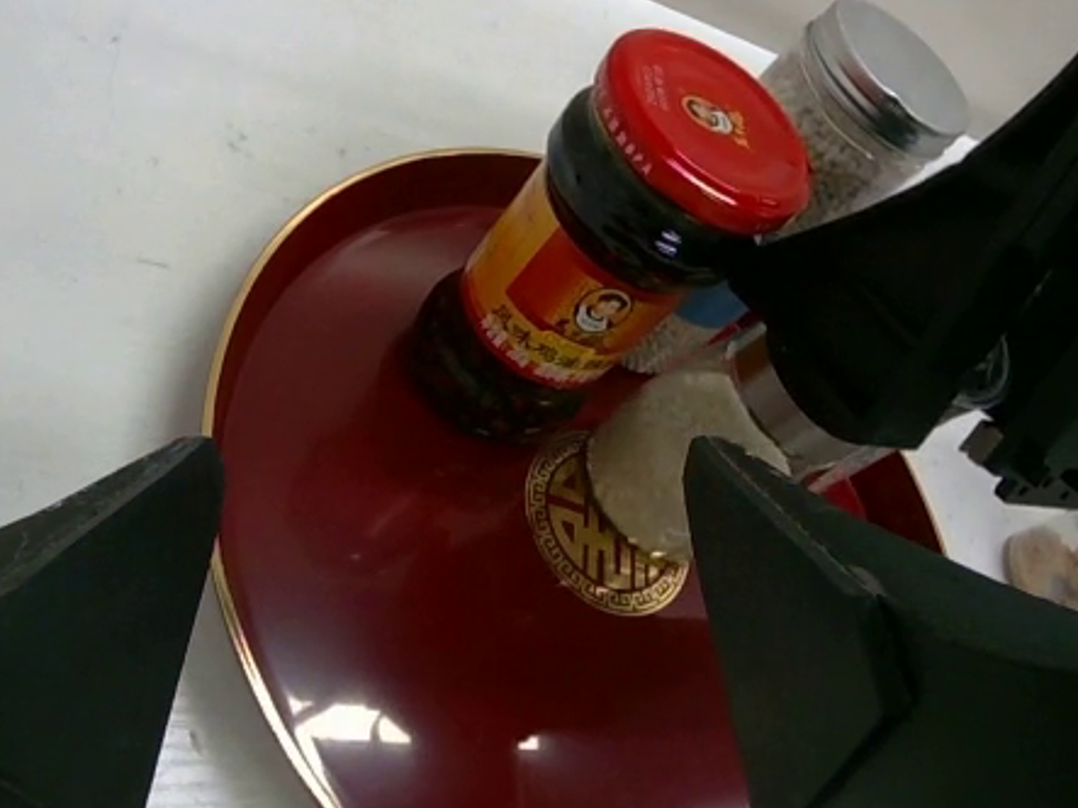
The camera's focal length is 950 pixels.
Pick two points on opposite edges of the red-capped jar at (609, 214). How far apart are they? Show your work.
Real size: about 13.9 cm
Edge pixels: (420, 386), (756, 82)
Size in pixels = sqrt((756 - 420)^2 + (386 - 82)^2) = 453 px
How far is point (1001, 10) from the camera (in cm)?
64.5
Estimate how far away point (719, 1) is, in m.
0.617
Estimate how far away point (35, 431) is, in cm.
26.0
